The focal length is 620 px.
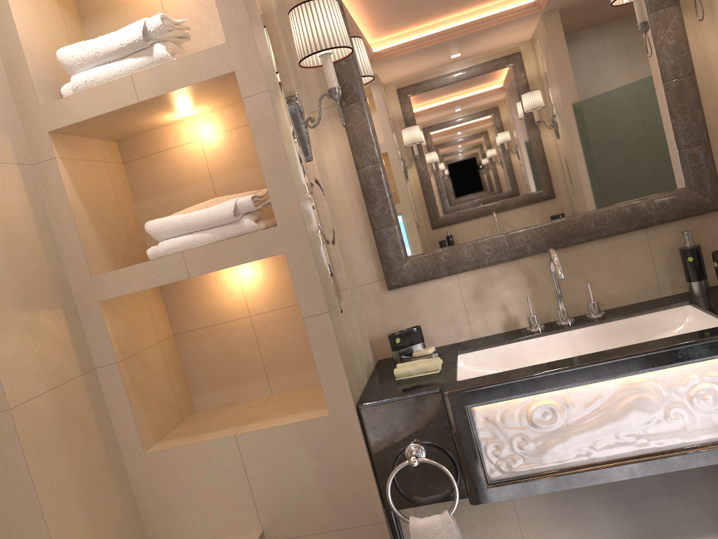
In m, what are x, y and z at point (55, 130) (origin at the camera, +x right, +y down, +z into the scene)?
(-0.90, -0.41, 1.84)

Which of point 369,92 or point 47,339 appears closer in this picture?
point 47,339

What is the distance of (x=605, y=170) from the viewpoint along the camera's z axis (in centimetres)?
205

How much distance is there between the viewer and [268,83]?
5.70ft

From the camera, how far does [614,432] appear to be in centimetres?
166

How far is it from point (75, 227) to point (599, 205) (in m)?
1.67

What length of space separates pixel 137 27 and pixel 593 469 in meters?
1.75

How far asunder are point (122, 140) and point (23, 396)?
0.99 meters

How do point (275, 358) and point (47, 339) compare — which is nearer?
point (47, 339)

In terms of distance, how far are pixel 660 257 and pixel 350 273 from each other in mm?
1045

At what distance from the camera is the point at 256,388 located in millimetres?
2235

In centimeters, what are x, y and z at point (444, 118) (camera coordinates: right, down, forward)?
(29, -51, 211)

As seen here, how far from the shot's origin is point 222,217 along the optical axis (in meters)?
1.81

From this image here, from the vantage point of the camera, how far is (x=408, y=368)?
6.33 feet

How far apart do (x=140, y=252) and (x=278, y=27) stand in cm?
90

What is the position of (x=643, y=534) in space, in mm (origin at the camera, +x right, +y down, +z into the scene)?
(968, 901, 2117)

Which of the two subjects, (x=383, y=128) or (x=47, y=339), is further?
(x=383, y=128)

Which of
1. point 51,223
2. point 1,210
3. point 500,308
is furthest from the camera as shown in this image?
point 500,308

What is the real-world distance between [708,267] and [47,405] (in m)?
2.06

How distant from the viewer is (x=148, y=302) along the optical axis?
84.9 inches

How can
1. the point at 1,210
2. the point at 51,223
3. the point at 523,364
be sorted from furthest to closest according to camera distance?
the point at 523,364, the point at 51,223, the point at 1,210

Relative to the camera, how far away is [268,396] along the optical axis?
2214mm

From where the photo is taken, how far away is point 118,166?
2.18 metres
